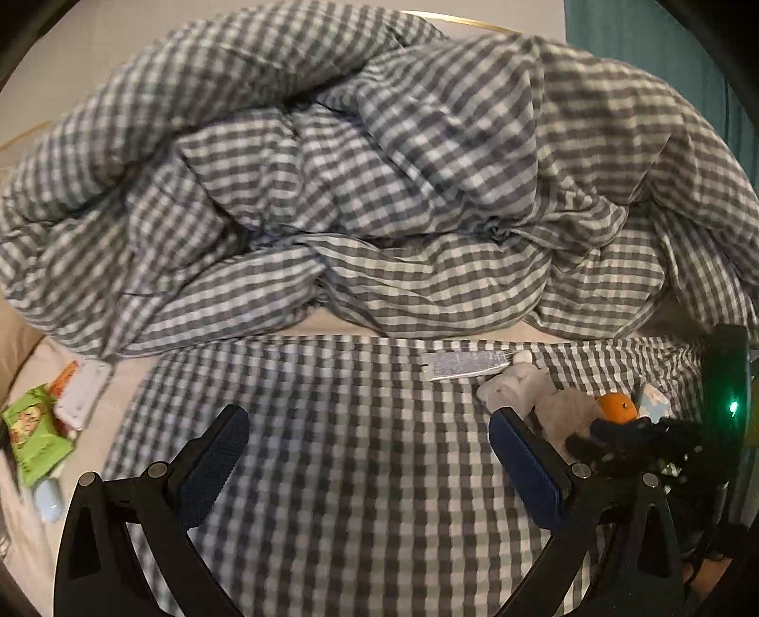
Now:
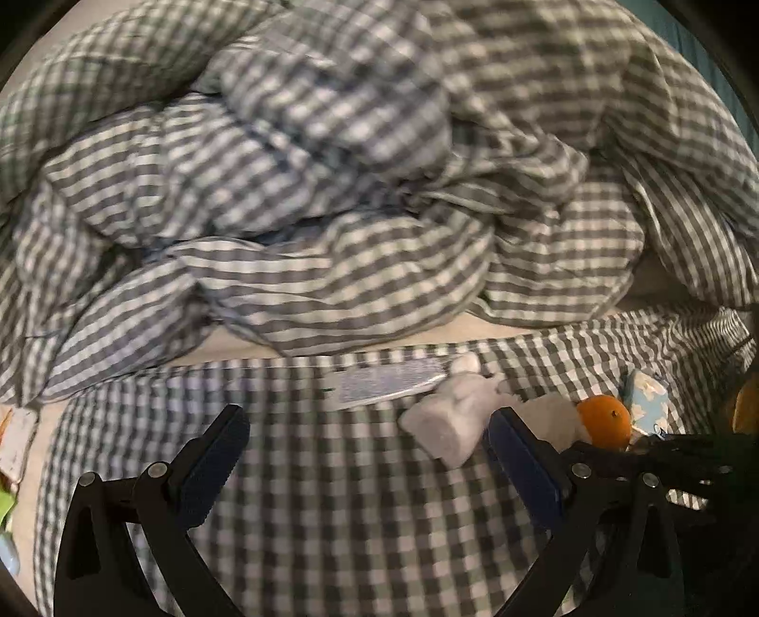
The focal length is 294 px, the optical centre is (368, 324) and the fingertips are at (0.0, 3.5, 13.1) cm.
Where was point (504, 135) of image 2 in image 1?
[569, 193]
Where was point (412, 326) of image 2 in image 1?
[487, 325]
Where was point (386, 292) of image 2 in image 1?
[473, 297]
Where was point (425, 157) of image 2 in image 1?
[517, 207]
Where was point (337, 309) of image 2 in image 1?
[438, 305]
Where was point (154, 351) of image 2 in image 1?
[272, 321]
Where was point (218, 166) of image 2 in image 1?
[355, 179]
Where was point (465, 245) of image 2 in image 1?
[530, 269]
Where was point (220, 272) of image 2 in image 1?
[349, 264]
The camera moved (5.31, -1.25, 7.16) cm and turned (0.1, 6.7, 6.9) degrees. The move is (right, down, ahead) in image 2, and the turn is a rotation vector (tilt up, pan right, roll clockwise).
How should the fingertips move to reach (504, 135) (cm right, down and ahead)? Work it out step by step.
Match in image 1: (569, 193)
Lens distortion: too large to triangulate
Estimated depth ≈ 15.1 cm
Right of the camera ≈ 9.1 cm
Down from the camera ≈ -12.7 cm
From the fingertips = (right, down, depth) − fingertips = (9.1, -12.7, 15.1) − (0.0, 3.5, 13.1) = (9.1, -16.2, 2.0) cm
Between the fingers? no
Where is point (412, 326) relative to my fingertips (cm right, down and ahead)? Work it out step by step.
Match in image 1: (487, 325)
Lens distortion: too large to triangulate
Estimated depth ≈ 22.4 cm
Right of the camera = (x − centre x) × depth ÷ focal length = (412 − 368) × 22.4 ÷ 294 = 3.4 cm
Down from the camera = (y − centre y) × depth ÷ focal length = (326 − 324) × 22.4 ÷ 294 = 0.2 cm
From the fingertips = (right, down, depth) − fingertips = (3.4, 0.2, 22.4) − (0.0, 3.5, 13.1) = (3.4, -3.3, 9.3) cm
Between the fingers? no
